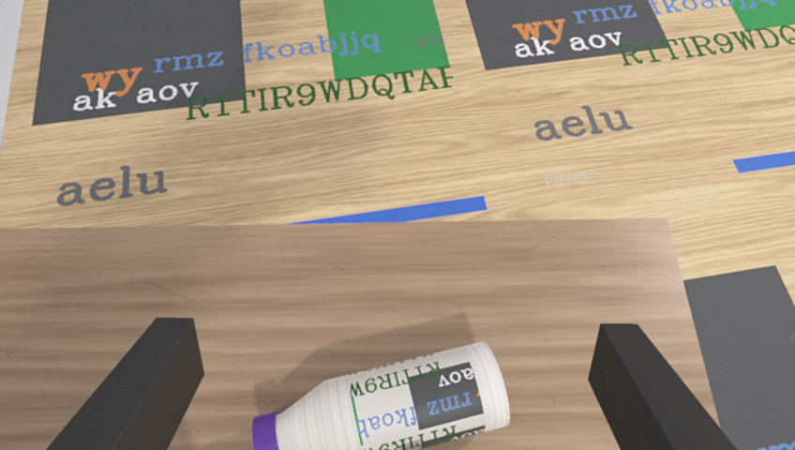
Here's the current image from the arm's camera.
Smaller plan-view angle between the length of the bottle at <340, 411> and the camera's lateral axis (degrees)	14°
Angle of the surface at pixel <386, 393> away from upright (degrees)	73°
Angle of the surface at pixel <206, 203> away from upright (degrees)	90°
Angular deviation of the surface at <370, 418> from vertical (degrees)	82°
